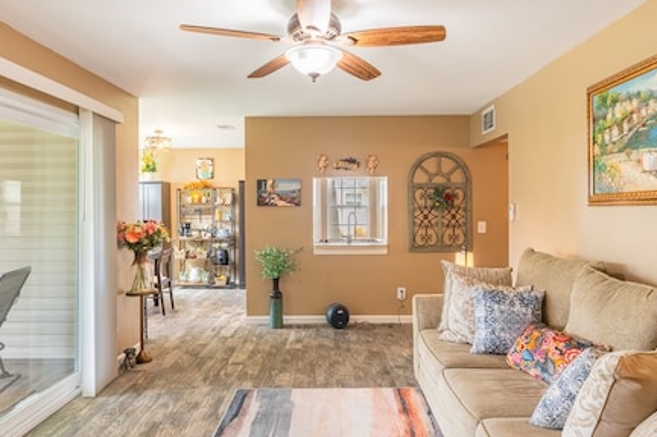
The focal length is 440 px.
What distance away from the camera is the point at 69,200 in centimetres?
326

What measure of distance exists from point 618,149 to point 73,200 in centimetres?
365

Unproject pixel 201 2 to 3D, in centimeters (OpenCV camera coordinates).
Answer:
(-65, -110, 220)

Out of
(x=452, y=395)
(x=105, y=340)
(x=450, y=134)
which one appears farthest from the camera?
(x=450, y=134)

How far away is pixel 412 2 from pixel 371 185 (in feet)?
10.7

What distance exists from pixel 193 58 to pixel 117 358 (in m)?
2.47

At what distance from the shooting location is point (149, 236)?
3.81m

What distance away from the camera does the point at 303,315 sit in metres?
5.23

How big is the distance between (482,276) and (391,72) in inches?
67.5

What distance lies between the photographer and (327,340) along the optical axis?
15.2 ft

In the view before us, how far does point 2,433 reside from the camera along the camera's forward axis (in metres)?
2.55

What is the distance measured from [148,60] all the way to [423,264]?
365 centimetres

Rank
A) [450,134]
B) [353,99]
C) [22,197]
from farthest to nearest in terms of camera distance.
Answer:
[450,134]
[353,99]
[22,197]

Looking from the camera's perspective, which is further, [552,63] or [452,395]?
[552,63]

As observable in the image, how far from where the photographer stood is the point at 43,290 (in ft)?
9.97

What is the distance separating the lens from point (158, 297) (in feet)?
19.6

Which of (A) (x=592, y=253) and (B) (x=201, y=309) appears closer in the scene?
(A) (x=592, y=253)

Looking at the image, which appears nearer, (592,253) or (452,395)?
(452,395)

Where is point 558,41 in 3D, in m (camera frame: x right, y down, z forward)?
(1.49, -1.15, 2.82)

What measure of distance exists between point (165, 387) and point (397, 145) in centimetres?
351

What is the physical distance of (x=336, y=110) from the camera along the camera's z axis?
4.88m

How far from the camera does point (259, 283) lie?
522 cm

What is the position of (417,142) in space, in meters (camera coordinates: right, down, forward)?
(1.06, -0.91, 5.22)
